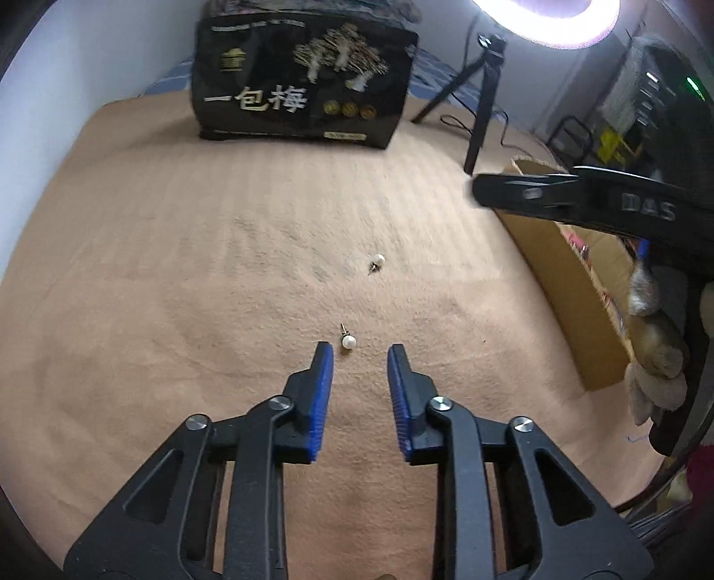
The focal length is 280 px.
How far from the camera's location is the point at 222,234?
0.192 metres

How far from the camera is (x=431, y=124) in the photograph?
0.384 m

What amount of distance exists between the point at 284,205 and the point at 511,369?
0.228 meters

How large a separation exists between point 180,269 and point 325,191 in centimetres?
14.1

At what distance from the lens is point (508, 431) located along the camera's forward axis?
62mm

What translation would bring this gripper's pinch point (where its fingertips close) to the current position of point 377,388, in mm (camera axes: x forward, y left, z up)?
(29, -12, -31)

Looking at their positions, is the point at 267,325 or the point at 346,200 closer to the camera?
the point at 267,325

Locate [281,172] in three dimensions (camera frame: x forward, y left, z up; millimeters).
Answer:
(242, 73, 104)

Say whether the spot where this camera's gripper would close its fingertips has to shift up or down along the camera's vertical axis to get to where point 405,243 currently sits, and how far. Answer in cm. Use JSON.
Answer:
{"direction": "up", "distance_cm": 6.6}

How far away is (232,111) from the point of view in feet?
0.760

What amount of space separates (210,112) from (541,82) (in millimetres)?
2165

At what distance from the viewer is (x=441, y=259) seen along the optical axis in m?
0.226

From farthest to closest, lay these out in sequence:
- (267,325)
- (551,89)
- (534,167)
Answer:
(551,89) → (534,167) → (267,325)

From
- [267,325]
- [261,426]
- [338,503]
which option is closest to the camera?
[261,426]

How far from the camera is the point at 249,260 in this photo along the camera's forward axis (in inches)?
7.33

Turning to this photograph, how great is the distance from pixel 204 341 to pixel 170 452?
0.367 feet

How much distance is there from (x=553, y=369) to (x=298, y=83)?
0.372m

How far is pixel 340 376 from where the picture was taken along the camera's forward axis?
0.159 meters

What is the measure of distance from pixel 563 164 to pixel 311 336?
216.8 cm

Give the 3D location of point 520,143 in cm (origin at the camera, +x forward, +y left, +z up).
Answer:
(47.1, -35.7, 30.3)

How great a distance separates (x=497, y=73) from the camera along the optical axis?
24.5 centimetres

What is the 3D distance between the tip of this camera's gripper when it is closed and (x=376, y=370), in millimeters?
43

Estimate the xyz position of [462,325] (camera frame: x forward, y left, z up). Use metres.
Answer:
(0.196, -0.079, -0.033)

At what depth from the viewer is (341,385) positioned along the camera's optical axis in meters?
0.157

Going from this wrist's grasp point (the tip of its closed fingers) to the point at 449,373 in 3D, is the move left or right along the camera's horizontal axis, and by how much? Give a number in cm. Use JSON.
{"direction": "right", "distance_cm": 6.3}

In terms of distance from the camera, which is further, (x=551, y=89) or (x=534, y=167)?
(x=551, y=89)
